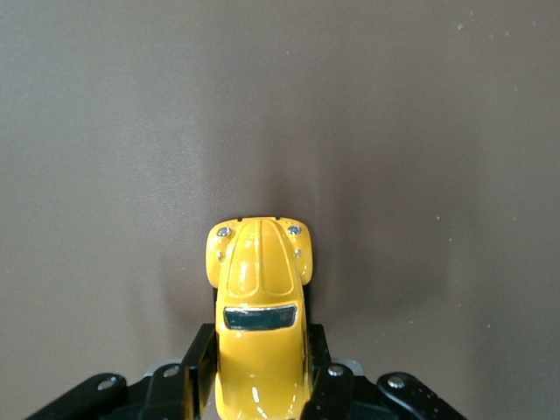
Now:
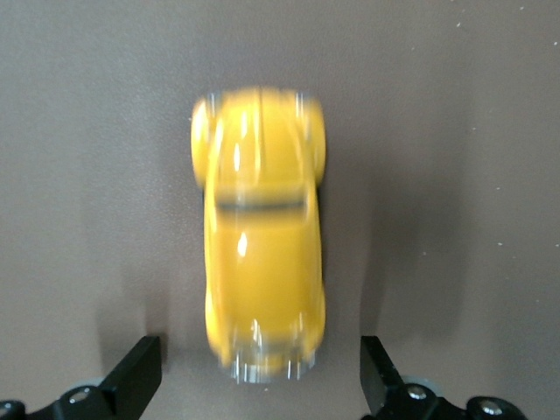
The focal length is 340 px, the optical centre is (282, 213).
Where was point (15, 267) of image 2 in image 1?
out of view
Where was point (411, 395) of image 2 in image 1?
on the gripper
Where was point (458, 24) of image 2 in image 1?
[412, 325]
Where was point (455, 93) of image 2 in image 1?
[414, 372]
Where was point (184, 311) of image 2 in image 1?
out of view
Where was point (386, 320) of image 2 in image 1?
out of view
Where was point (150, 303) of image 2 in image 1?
out of view
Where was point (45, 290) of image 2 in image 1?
out of view
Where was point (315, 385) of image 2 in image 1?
out of view
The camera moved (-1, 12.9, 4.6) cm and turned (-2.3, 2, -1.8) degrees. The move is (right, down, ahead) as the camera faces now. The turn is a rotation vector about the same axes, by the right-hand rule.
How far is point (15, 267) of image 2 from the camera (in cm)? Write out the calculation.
Match in image 1: out of view, so can't triangulate
Estimated depth ≈ 13.5 cm
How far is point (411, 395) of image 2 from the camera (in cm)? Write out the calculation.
Match in image 1: it moves with the camera, so can't triangulate
Estimated depth ≈ 10.2 cm
